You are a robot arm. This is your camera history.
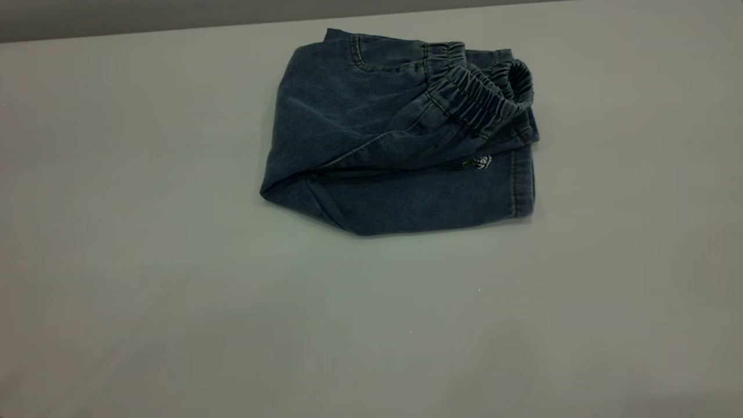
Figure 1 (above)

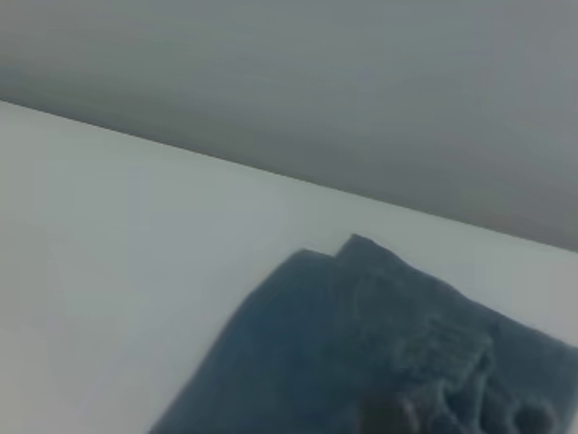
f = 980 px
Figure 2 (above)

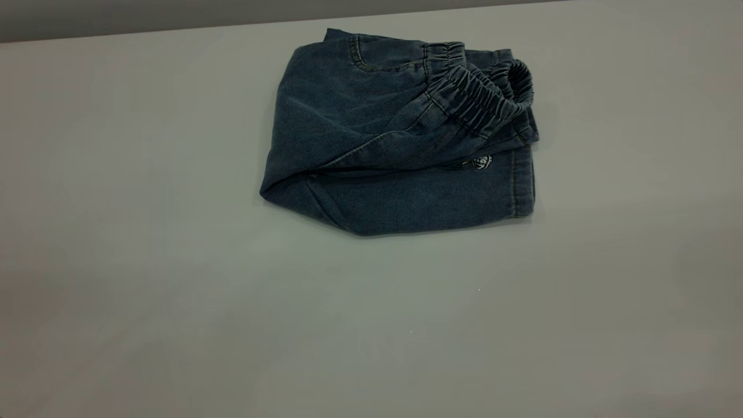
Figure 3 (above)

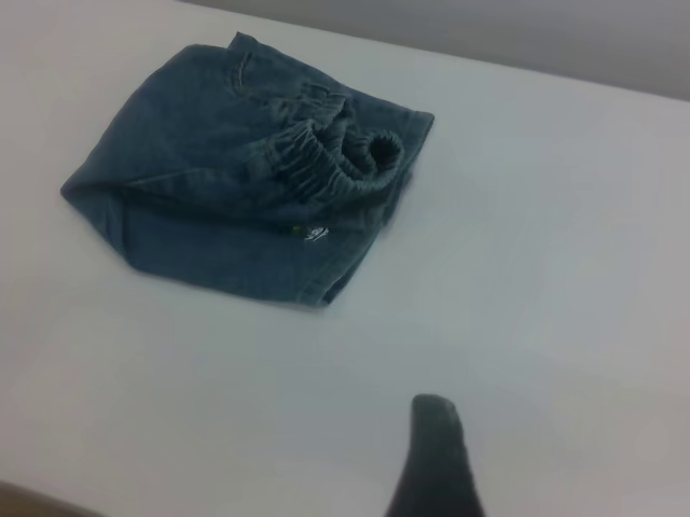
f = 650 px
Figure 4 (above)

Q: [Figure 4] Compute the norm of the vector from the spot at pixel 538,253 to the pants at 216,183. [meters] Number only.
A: 0.281
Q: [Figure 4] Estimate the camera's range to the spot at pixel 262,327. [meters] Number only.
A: 0.514
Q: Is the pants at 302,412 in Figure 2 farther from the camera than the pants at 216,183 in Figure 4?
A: Yes
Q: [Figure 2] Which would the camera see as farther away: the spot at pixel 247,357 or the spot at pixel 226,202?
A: spot at pixel 226,202
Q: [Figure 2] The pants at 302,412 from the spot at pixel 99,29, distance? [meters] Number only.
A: 0.513
